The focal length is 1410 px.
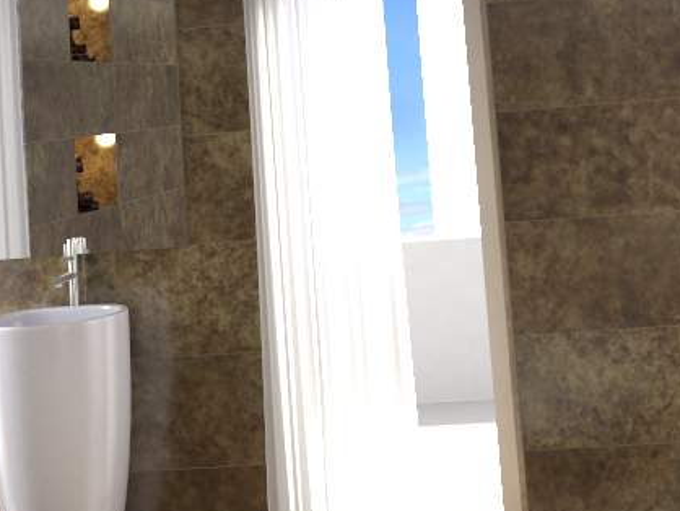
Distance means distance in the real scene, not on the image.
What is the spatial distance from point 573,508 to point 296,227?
1.24 meters

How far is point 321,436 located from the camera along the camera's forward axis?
15.8 feet

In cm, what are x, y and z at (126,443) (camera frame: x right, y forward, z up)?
(-66, 469, -56)

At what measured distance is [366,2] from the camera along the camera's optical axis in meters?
4.59

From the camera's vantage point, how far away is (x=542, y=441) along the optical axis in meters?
4.69

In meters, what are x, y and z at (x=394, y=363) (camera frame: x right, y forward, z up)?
(0.18, 4.69, -0.33)

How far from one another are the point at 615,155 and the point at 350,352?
1.06m

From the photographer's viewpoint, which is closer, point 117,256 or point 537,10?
point 537,10

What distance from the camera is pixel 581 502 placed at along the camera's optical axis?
15.4 ft

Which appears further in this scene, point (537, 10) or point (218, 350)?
point (218, 350)

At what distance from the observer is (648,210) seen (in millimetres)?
4552

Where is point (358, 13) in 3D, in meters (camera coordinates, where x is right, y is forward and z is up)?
(0.06, 4.59, 0.78)

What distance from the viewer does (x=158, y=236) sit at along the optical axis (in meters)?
4.82

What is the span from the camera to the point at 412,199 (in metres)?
20.9

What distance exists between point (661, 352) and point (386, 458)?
94cm

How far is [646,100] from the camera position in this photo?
4512mm

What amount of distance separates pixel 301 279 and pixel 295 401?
384mm

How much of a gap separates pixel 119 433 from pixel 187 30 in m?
1.29

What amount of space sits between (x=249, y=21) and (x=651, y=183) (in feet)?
4.65

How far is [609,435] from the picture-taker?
4.66m
